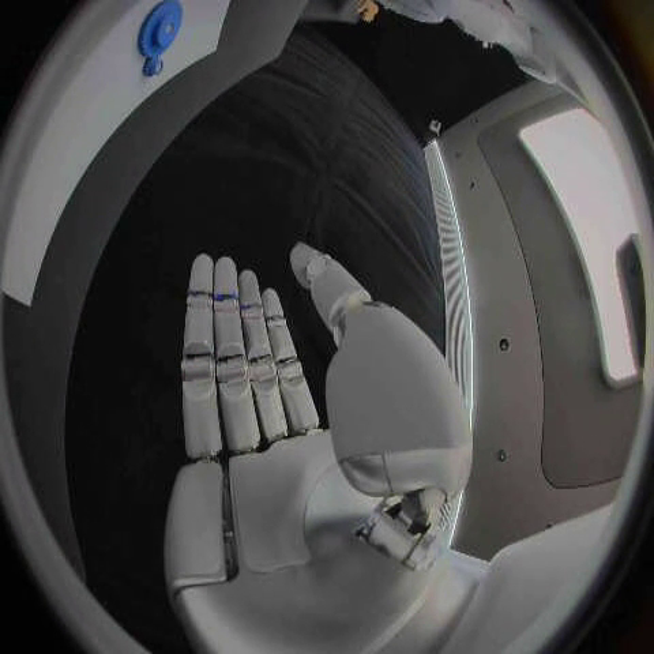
the point at x=398, y=161 depth estimate = 1216 millimeters
the point at x=431, y=327 distance from lens = 1070 millimeters
distance from camera to the point at x=173, y=245 = 403 millimeters
range to the point at x=394, y=176 = 1119 millimeters
the point at x=303, y=213 depth value = 672 millimeters
the point at x=393, y=127 range from camera = 1349 millimeters
range to the point at x=372, y=273 = 841 millimeters
